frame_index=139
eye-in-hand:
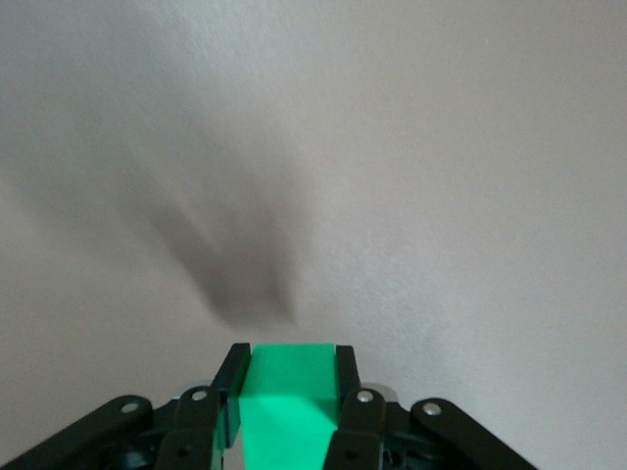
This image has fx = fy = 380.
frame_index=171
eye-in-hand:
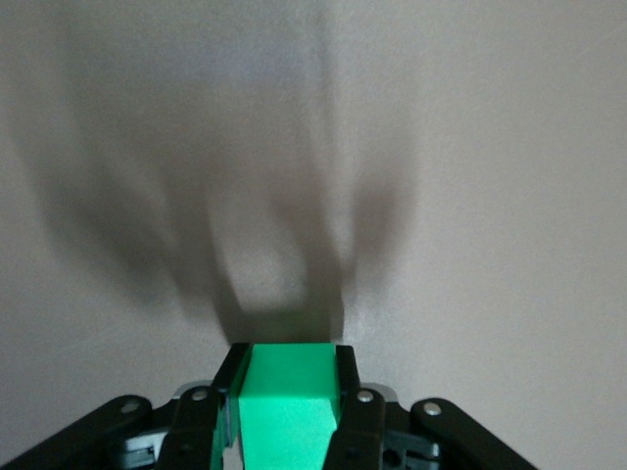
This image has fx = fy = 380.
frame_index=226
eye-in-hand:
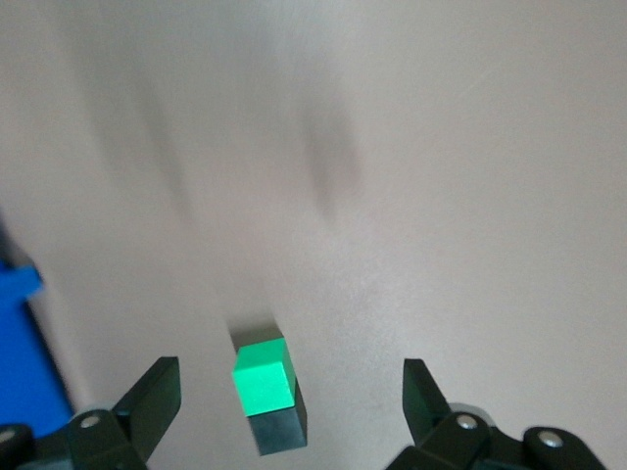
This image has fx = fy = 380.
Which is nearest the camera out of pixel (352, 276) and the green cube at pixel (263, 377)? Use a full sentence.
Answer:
In the depth comparison of pixel (352, 276) and the green cube at pixel (263, 377), the closer one is the green cube at pixel (263, 377).
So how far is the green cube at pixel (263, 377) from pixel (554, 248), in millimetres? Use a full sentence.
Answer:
Measured in 3D, the distance from the green cube at pixel (263, 377) to pixel (554, 248) is 222 mm.
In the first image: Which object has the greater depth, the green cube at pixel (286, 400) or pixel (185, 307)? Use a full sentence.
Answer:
Ranking the green cube at pixel (286, 400) and pixel (185, 307) by depth, the farther comes out as pixel (185, 307).
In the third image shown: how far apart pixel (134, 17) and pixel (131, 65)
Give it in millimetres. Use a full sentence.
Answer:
The actual distance between pixel (134, 17) and pixel (131, 65) is close to 28 mm.
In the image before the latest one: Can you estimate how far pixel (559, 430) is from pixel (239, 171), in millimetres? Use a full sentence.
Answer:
The 3D distance between pixel (239, 171) and pixel (559, 430) comes to 208 mm.
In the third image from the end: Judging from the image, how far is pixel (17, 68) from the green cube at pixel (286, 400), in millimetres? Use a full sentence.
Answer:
The actual distance between pixel (17, 68) and the green cube at pixel (286, 400) is close to 184 mm.
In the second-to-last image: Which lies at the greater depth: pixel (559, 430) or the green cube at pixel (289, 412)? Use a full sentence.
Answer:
For pixel (559, 430) versus the green cube at pixel (289, 412), the deeper object is pixel (559, 430).
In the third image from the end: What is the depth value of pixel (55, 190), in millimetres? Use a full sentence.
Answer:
The distance between the camera and pixel (55, 190) comes out to 183 mm.
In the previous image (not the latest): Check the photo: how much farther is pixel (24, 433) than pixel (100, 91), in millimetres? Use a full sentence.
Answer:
The depth of pixel (24, 433) exceeds that of pixel (100, 91) by 54 mm.
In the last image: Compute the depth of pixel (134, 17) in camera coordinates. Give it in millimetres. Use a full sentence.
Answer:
The photo places pixel (134, 17) at a depth of 234 mm.
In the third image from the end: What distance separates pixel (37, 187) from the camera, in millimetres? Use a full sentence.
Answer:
The camera is separated from pixel (37, 187) by 182 mm.
